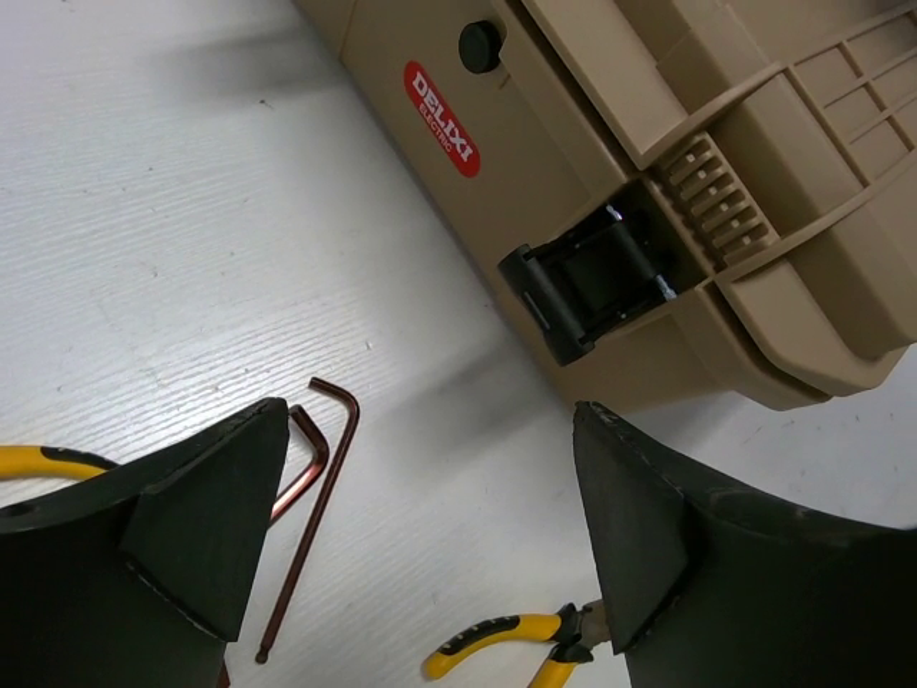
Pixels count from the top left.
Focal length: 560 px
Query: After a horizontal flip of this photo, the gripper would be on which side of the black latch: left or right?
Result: right
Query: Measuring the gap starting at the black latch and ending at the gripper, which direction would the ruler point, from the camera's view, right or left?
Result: left
